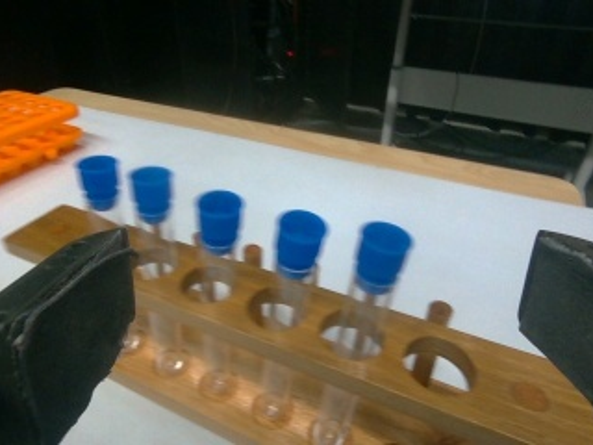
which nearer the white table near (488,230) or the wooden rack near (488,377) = The wooden rack.
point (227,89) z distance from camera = 159.9 centimeters.
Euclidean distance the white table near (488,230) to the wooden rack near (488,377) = 23.4 centimeters.
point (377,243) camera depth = 12.0 centimeters.
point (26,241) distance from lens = 18.2 centimeters.
